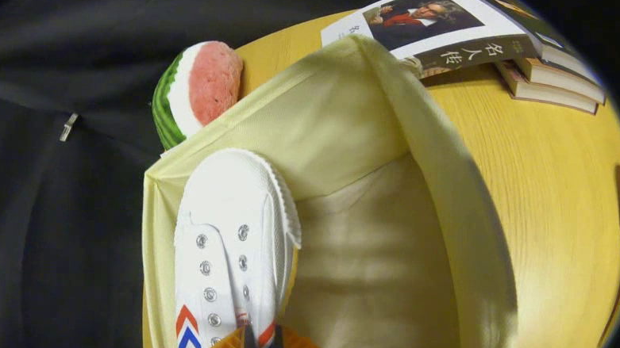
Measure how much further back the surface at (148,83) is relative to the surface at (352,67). 0.513 m farther.
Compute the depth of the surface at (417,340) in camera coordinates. It's roughly 0.179 m from the lens.
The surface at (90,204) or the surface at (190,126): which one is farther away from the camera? The surface at (90,204) is further.
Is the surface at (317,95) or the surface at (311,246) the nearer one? The surface at (317,95), I think.
